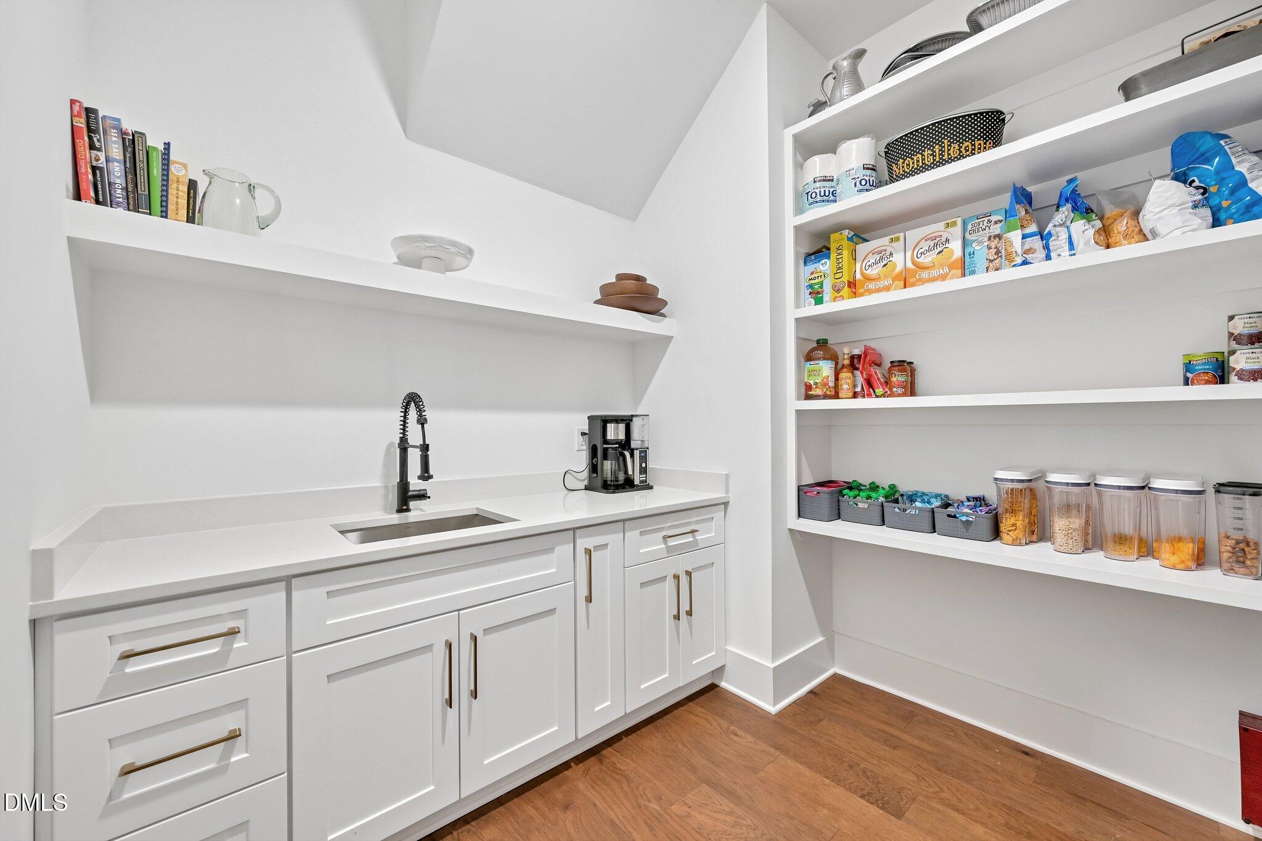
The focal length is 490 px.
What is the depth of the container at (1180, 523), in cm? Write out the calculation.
Opposite edges: (1178, 475), (1178, 570)
Actual size ≈ 29.3 cm
Apparent size = 570 - 475 = 95 px
Distance from the camera = focal length · actual size / apparent size = 490 · 29.3 / 95 = 151.1 cm
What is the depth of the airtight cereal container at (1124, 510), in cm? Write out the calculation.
Opposite edges: (1122, 470), (1122, 560)
Actual size ≈ 29.7 cm
Apparent size = 560 - 470 = 90 px
Distance from the camera = focal length · actual size / apparent size = 490 · 29.7 / 90 = 161.7 cm
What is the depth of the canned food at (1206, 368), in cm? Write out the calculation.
Opposite edges: (1182, 367), (1225, 367)
Actual size ≈ 13.1 cm
Apparent size = 1225 - 1182 = 43 px
Distance from the camera = focal length · actual size / apparent size = 490 · 13.1 / 43 = 149.3 cm
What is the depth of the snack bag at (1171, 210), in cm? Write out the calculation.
Opposite edges: (1139, 215), (1212, 215)
Actual size ≈ 20.9 cm
Apparent size = 1212 - 1139 = 73 px
Distance from the camera = focal length · actual size / apparent size = 490 · 20.9 / 73 = 140.3 cm
